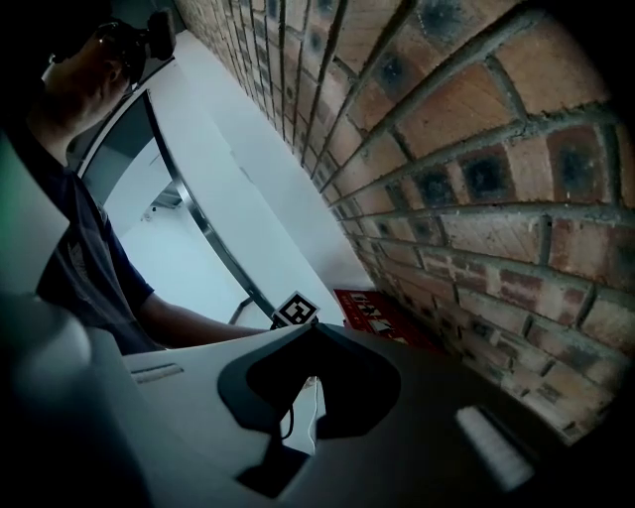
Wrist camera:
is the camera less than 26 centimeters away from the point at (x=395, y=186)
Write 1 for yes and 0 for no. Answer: 1
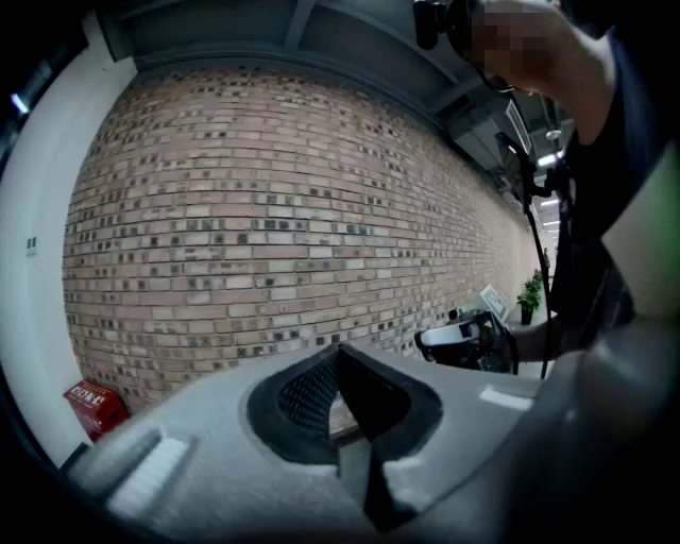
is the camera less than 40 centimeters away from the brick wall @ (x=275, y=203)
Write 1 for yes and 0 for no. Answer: 0
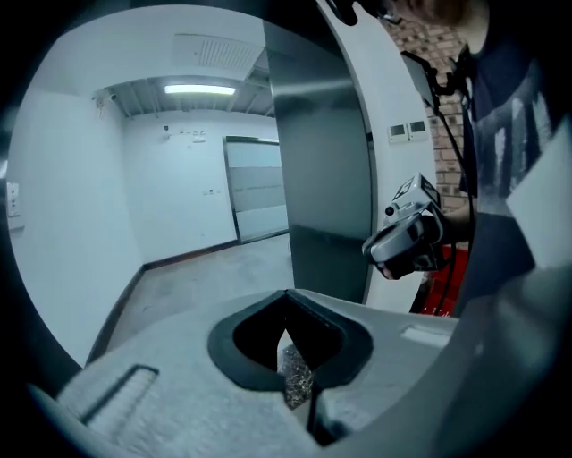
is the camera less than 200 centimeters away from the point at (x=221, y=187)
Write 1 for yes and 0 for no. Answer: 0
